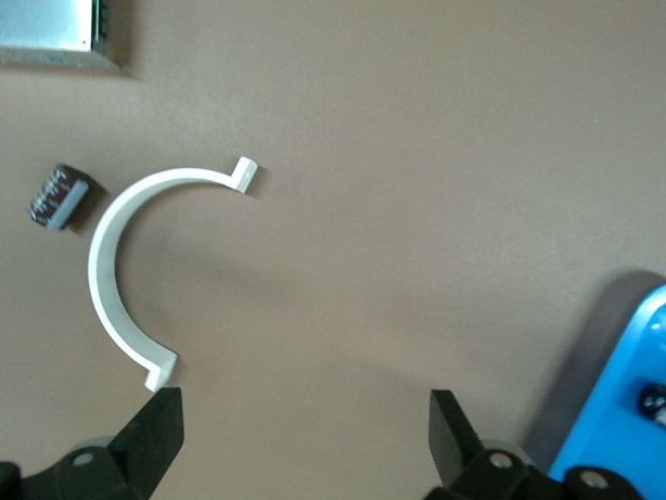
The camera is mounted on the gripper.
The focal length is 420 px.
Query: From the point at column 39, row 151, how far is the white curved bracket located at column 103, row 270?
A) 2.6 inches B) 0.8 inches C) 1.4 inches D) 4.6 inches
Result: D) 4.6 inches
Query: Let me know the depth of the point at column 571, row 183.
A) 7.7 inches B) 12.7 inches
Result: B) 12.7 inches
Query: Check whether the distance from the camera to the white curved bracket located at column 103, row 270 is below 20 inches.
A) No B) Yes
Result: B) Yes
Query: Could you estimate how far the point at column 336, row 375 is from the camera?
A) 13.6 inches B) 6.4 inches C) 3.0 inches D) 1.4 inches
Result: A) 13.6 inches
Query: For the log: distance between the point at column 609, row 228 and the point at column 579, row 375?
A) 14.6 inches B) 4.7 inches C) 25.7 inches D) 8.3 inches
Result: B) 4.7 inches
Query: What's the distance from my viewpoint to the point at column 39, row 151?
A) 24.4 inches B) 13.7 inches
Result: B) 13.7 inches
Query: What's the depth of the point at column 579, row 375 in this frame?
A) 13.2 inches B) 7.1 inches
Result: A) 13.2 inches
